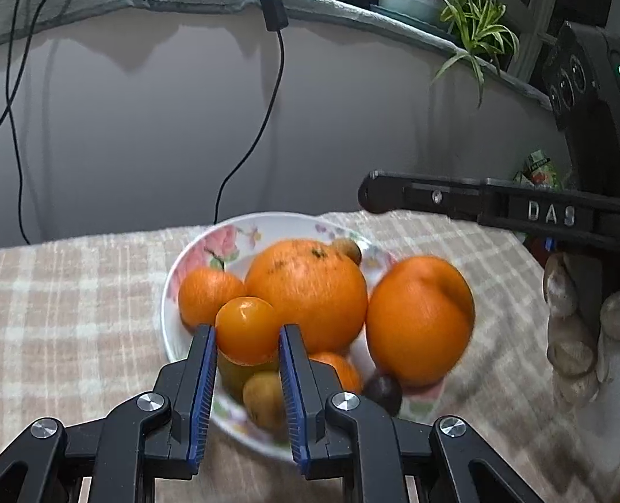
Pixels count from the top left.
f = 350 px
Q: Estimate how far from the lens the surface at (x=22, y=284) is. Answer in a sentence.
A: Seen from the camera, the surface at (x=22, y=284) lies at a depth of 17.6 centimeters.
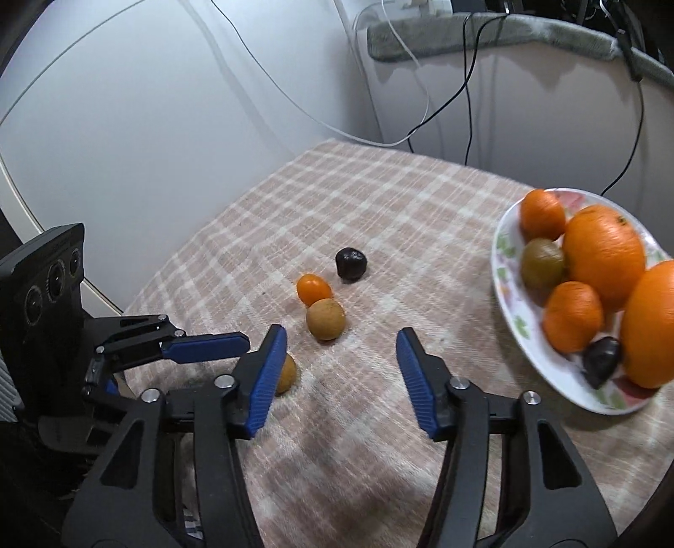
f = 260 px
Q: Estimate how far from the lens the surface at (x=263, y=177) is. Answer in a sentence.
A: Seen from the camera, the surface at (x=263, y=177) lies at a depth of 40.0 centimeters.
